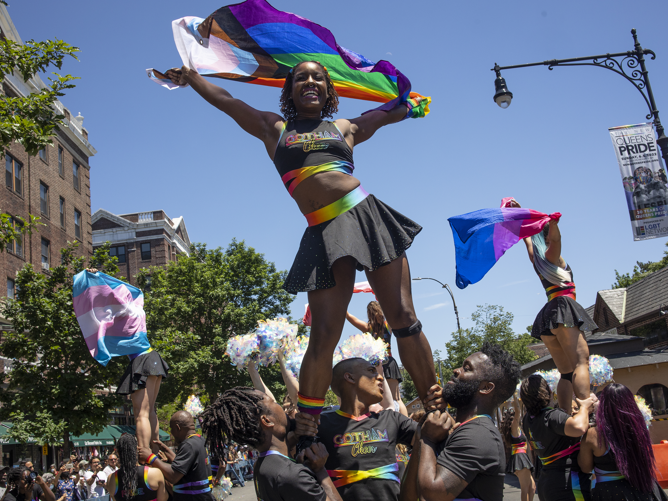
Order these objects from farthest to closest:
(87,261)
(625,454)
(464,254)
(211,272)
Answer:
(211,272)
(87,261)
(464,254)
(625,454)

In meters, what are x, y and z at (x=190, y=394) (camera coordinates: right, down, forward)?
(-7.31, 7.30, 30.99)

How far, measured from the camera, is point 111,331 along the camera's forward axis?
22.9 feet

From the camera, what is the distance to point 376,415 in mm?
3346

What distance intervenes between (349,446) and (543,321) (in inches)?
112

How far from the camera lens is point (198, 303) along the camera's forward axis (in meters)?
32.1

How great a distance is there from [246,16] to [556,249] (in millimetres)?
3246

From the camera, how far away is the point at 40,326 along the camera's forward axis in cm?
1550

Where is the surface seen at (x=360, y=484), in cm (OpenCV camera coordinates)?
(13, 118, 309)

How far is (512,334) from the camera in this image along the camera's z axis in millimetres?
28742

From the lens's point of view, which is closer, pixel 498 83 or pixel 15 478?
pixel 15 478

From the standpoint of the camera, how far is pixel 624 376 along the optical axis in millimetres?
18271

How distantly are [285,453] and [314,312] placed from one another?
27.8 inches

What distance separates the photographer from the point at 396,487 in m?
3.12

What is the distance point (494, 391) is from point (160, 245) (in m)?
52.9

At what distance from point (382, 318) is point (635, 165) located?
5.80 metres

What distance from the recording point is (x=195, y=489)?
5634 millimetres

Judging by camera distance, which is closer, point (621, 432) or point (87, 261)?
point (621, 432)

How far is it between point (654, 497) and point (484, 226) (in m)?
1.96

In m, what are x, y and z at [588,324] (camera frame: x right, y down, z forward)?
(2.17, 0.63, 5.18)

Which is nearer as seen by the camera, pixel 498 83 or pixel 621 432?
pixel 621 432

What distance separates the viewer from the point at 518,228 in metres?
4.57

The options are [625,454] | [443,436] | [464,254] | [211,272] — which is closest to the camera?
[443,436]
